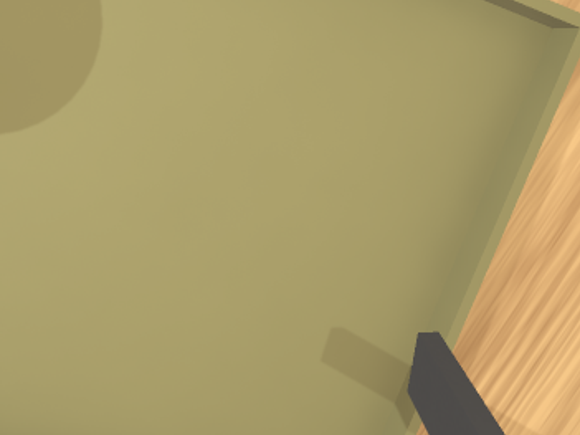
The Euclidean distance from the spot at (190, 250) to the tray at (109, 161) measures 1.9 in.
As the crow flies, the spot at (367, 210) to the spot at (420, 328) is 2.4 in.
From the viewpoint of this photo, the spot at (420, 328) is 10.6 in away.
